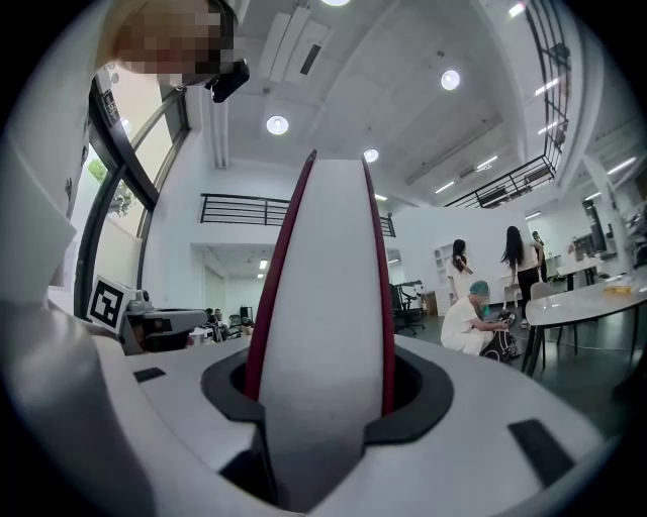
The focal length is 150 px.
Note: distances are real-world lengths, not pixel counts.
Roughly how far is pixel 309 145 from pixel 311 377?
6.140m

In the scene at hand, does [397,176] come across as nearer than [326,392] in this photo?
No

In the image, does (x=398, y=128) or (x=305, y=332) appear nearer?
(x=305, y=332)

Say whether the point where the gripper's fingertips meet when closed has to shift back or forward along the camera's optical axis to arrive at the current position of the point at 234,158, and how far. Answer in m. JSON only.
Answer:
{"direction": "forward", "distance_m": 3.466}

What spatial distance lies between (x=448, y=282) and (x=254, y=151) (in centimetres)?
698.8

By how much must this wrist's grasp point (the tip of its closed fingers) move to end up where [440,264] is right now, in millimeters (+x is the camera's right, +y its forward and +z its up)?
(3412, 3821, -154)

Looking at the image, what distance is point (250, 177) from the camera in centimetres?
388.3

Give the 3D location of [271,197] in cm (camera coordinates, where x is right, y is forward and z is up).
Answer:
(-154.7, 401.5, 169.5)

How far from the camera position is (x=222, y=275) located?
6.476 metres

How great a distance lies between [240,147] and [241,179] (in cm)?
115.9

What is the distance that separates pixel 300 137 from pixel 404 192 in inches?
218.01

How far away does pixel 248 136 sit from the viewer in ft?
12.390

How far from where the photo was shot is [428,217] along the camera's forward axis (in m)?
4.299

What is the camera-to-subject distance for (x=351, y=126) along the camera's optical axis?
4.031 metres

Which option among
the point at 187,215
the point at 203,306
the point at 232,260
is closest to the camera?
the point at 187,215

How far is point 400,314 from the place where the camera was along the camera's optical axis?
10.322ft

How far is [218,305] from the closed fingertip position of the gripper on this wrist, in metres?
7.471

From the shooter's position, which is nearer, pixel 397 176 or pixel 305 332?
pixel 305 332

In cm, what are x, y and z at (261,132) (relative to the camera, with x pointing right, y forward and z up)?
(-202.3, 376.8, 389.5)

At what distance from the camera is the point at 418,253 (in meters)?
4.640

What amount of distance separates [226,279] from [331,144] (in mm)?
7763

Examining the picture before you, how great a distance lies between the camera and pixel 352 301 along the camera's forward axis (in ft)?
0.311

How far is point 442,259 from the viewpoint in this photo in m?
3.871

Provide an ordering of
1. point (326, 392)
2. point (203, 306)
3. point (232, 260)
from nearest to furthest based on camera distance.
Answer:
1. point (326, 392)
2. point (203, 306)
3. point (232, 260)

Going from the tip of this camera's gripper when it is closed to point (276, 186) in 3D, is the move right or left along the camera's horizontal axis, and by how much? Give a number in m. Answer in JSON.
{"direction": "left", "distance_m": 1.470}

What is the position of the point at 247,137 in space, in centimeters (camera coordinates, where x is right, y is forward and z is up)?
(-251.2, 379.6, 380.8)

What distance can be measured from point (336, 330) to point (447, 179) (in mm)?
9855
